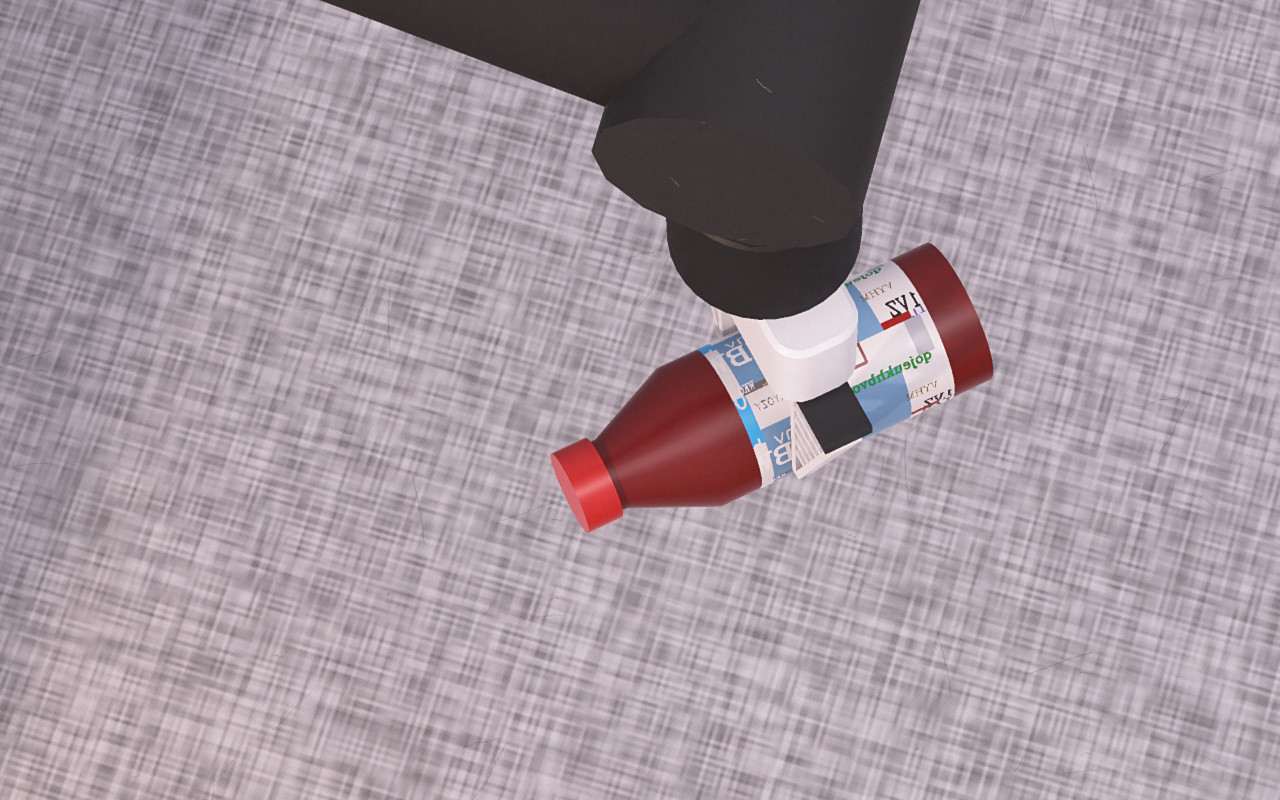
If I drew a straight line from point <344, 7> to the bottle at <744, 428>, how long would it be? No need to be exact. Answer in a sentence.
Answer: The distance from point <344, 7> to the bottle at <744, 428> is 30 cm.
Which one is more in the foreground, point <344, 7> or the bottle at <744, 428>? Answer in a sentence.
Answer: The nearer to the camera, of point <344, 7> and the bottle at <744, 428>, is point <344, 7>.
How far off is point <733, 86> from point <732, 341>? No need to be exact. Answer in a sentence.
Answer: From point <732, 341> to point <733, 86> it is 29 cm.
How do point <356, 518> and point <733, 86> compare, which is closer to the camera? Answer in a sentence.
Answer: Of point <356, 518> and point <733, 86>, the one in front from the camera's view is point <733, 86>.
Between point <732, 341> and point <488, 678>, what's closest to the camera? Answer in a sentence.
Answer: Depth-wise, of point <732, 341> and point <488, 678>, the nearer is point <732, 341>.
